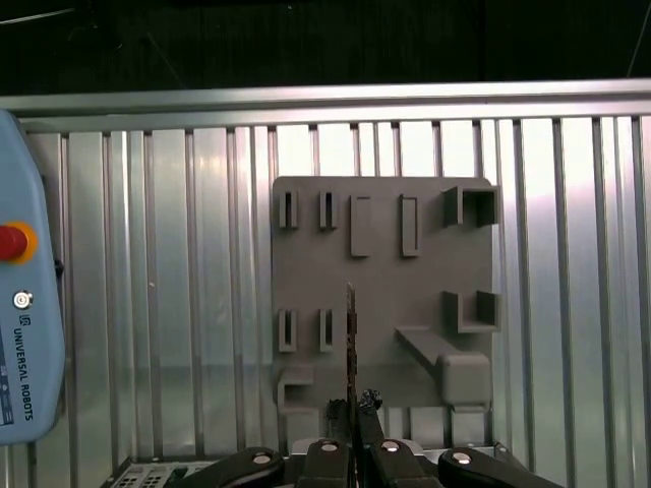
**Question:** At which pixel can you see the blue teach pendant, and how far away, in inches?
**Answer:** (x=25, y=306), 13.4 inches

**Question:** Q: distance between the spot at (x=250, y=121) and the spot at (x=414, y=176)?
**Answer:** 6.5 inches.

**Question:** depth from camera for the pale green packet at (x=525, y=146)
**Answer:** Not in frame.

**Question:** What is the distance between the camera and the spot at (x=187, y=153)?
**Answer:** 15.1 inches.

